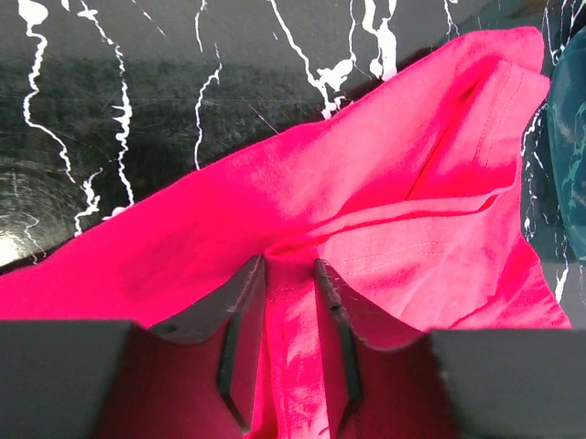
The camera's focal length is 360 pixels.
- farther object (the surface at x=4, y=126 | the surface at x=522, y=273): surface at x=522, y=273
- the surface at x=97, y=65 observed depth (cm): 12
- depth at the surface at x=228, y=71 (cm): 14
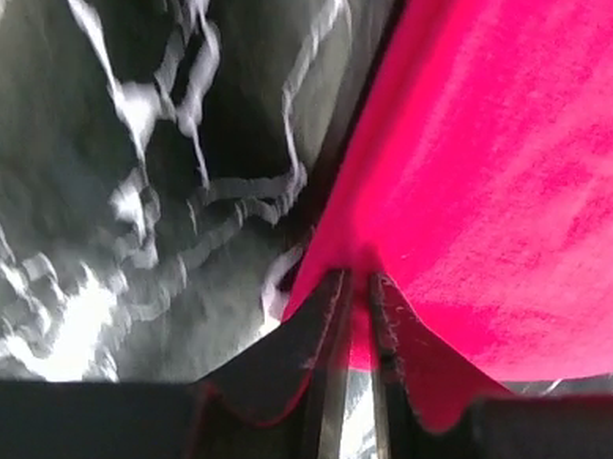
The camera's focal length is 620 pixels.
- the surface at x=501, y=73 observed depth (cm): 12
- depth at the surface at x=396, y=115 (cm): 12
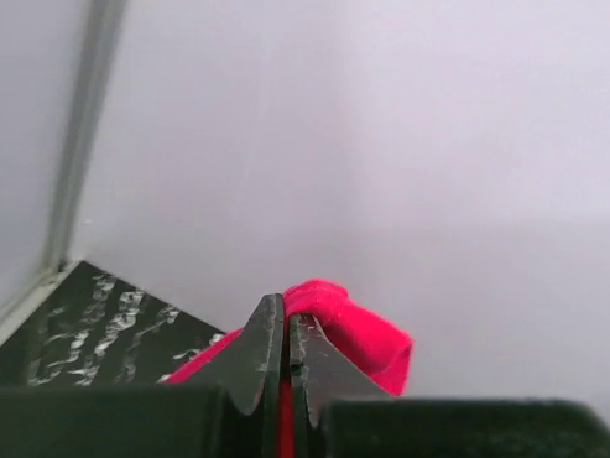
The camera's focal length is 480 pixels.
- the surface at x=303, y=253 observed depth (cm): 70
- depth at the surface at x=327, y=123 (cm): 58
